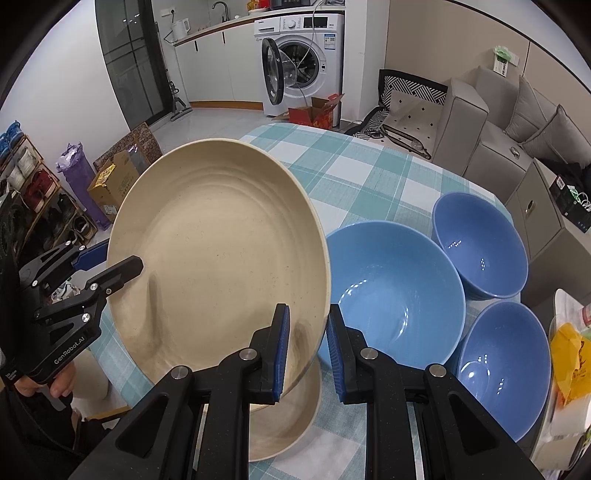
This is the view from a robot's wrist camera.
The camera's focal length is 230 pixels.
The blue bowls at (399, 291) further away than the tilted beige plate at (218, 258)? yes
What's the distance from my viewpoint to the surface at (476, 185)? 40.2 cm
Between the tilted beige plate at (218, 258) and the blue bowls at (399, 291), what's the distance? 20.7 cm
